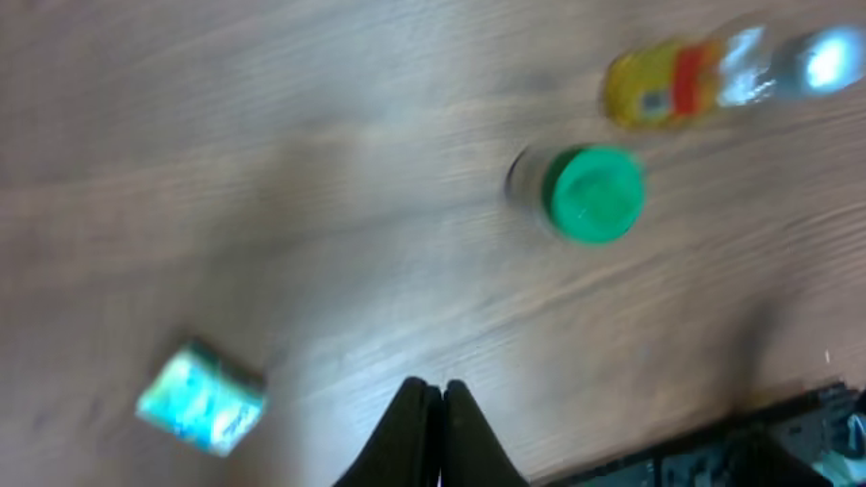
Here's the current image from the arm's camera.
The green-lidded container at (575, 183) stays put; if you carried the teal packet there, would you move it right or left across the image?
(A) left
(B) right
B
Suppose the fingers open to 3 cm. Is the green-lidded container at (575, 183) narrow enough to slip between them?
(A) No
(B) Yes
A
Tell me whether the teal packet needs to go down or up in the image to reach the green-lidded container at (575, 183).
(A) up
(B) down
A
